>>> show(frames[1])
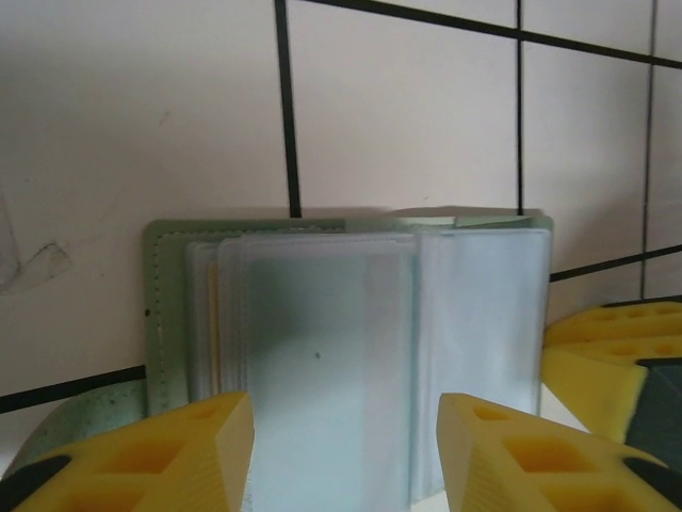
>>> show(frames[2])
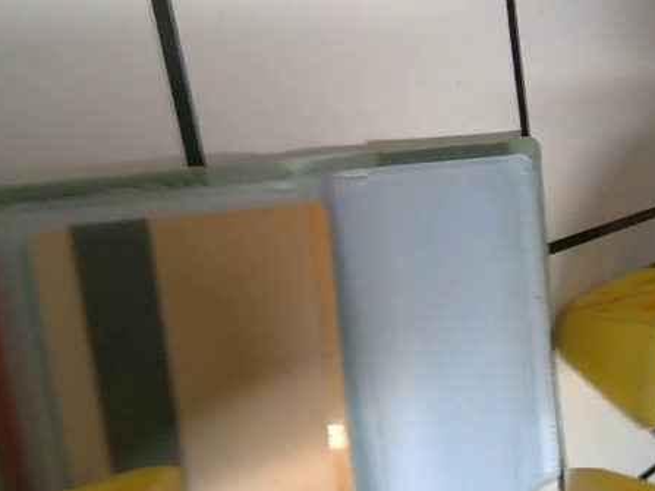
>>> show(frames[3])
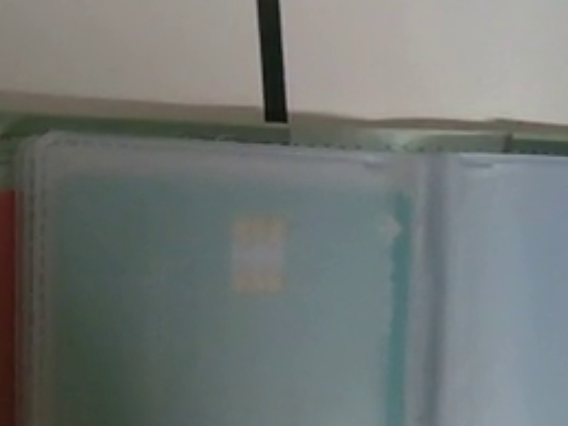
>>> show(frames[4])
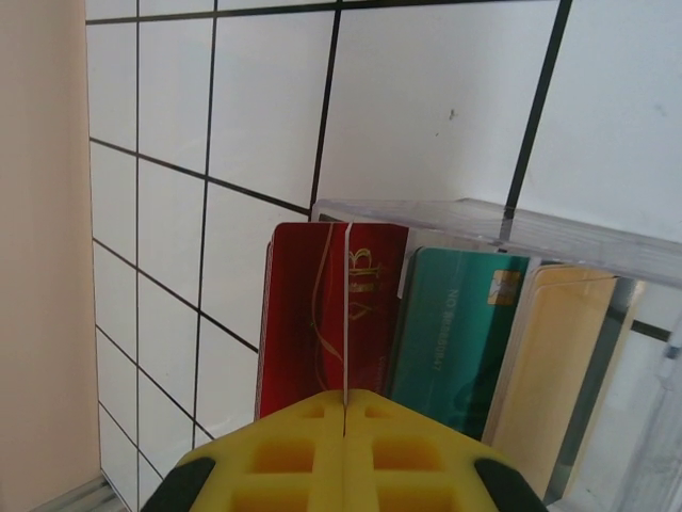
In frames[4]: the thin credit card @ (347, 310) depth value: 0.144m.
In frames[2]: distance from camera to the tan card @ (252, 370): 0.115m.
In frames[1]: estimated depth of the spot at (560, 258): 0.188m.
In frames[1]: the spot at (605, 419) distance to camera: 0.145m.
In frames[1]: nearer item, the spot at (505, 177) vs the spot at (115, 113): The spot at (115, 113).
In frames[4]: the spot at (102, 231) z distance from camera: 0.413m.
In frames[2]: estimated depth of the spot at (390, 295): 0.134m.
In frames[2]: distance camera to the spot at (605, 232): 0.192m.
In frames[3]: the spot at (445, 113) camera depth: 0.149m.
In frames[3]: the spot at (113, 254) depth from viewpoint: 0.112m.
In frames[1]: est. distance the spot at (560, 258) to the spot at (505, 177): 0.052m.
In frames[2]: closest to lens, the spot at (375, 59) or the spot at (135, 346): The spot at (135, 346).
